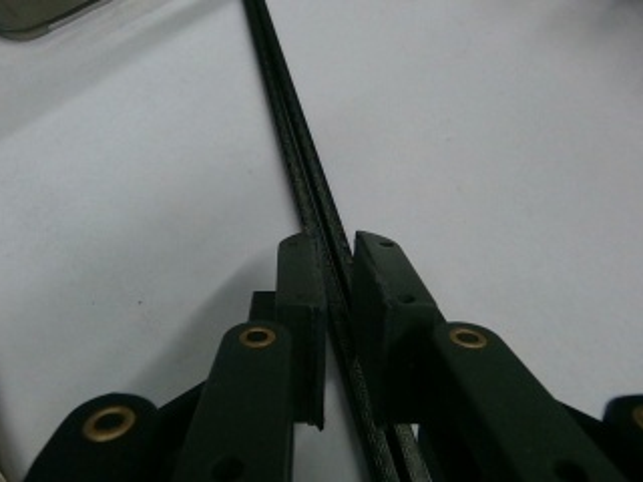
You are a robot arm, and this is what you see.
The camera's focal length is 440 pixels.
How much distance separates the camera from the point at [121, 175]?
Answer:
Approximately 5.0 in.
Using depth, how far is the point at [621, 384] from the point at [495, 49]?
Answer:
About 5.4 in apart.
Between the point at [491, 356] and the point at [252, 137], what's the distance?
Answer:
Straight line: 4.1 in.
